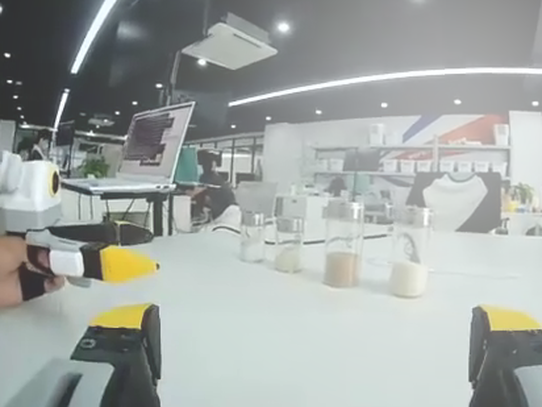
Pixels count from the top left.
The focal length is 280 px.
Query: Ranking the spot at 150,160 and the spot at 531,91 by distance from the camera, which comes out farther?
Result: spot at 531,91
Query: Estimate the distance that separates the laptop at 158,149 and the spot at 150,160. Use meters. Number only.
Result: 0.045
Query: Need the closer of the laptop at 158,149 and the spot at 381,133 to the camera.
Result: laptop at 158,149
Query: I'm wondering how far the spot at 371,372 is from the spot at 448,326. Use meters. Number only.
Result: 0.121
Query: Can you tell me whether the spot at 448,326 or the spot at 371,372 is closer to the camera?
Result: spot at 371,372
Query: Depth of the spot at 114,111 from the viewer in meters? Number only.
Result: 5.327
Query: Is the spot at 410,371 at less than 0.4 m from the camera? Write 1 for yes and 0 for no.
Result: 1
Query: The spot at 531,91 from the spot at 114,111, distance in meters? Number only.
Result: 8.429
